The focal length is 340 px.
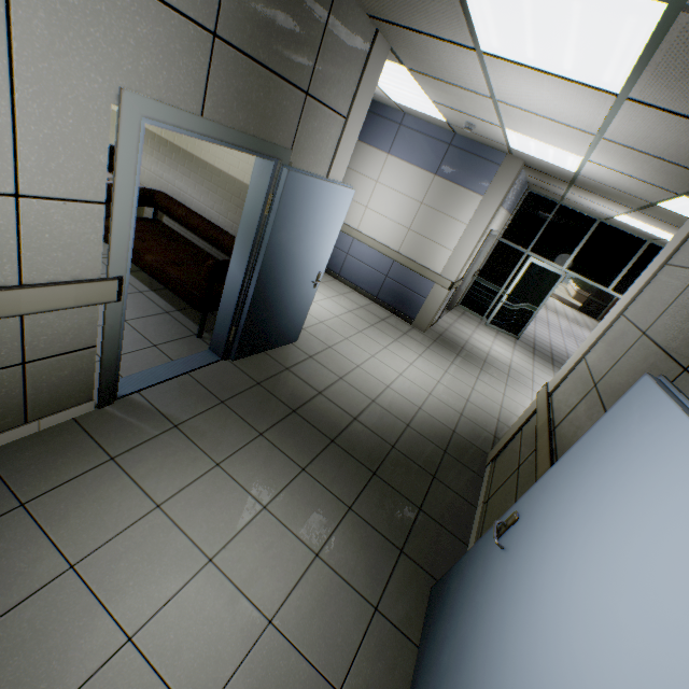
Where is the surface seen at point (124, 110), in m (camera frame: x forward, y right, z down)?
(1.75, -1.12, -1.19)

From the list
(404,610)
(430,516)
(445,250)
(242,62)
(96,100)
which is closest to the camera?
(96,100)

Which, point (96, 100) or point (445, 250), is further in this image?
point (445, 250)

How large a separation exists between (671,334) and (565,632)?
184cm

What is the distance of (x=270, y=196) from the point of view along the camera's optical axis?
2955 millimetres

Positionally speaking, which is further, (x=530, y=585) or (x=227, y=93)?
(x=227, y=93)

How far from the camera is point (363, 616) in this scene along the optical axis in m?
2.20

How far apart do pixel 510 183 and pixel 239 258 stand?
15.5 feet

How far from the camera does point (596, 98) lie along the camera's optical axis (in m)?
2.35

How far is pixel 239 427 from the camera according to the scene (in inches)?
121

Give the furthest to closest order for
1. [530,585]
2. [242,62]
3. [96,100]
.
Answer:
[242,62] → [96,100] → [530,585]

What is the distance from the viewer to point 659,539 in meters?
1.06

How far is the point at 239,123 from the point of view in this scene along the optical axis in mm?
2369

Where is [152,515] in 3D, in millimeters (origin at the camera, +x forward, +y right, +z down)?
(2213, -1234, 1096)

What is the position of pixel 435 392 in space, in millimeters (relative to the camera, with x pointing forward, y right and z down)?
(5035, 1330, 700)

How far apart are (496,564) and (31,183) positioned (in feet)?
9.90

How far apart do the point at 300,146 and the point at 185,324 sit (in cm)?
235

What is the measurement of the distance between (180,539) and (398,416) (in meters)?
2.66

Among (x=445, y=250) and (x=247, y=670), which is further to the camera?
(x=445, y=250)

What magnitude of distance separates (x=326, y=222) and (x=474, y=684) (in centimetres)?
359

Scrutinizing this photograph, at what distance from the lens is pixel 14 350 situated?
198 centimetres

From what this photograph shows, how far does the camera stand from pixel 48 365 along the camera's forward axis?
2.20m

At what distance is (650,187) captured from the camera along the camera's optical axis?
12.4ft
